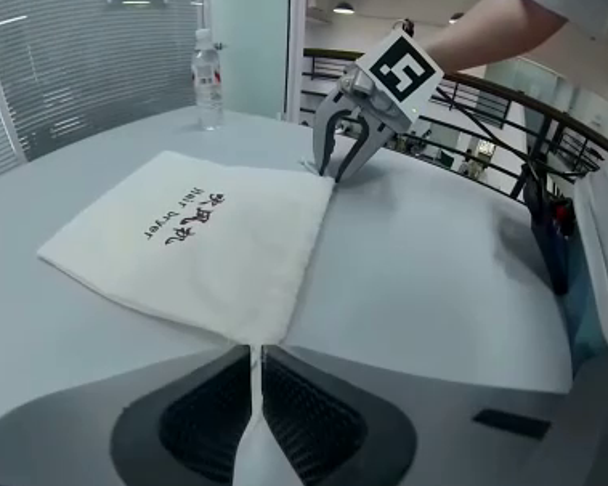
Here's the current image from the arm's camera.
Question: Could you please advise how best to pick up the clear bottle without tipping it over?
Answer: Grip its body gently, keeping it upright.

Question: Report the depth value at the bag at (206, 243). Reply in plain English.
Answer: Estimated at 233 millimeters.

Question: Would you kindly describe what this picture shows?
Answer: A white cloth bag with "Hair dryer" printed on it lies on a pale table, with a clear bottle behind it, one gripper in the foreground and another gripper with a black-and-white marker at the bag's far corner.

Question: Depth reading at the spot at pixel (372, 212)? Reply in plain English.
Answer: The depth is 318 millimeters.

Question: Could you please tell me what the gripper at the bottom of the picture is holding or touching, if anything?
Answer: It has white cord or fabric from the white cloth bag between its jaws.

